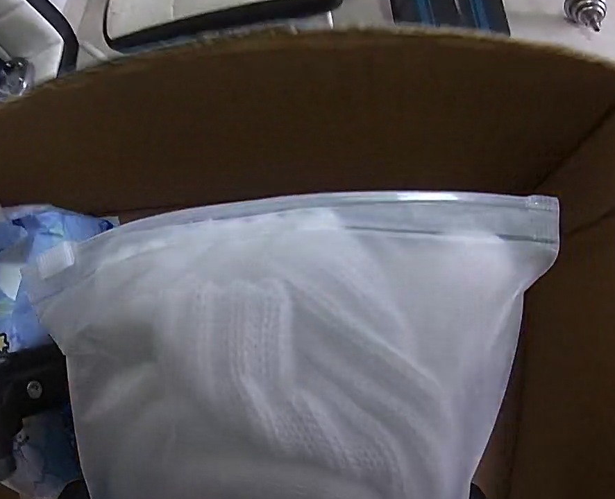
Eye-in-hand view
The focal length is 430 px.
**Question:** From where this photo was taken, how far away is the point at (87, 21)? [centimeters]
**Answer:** Approximately 116.4 cm.

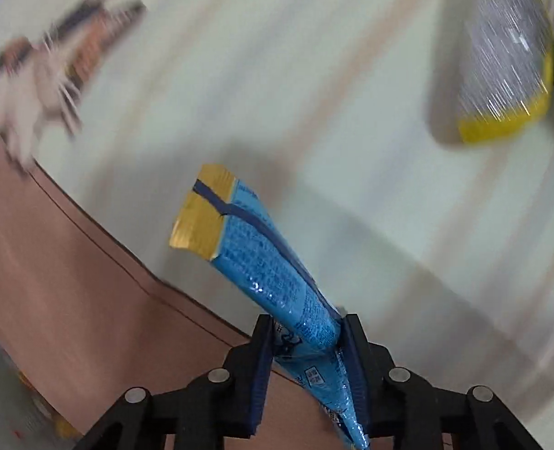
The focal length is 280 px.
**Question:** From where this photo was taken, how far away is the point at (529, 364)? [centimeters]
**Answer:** Approximately 11.7 cm.

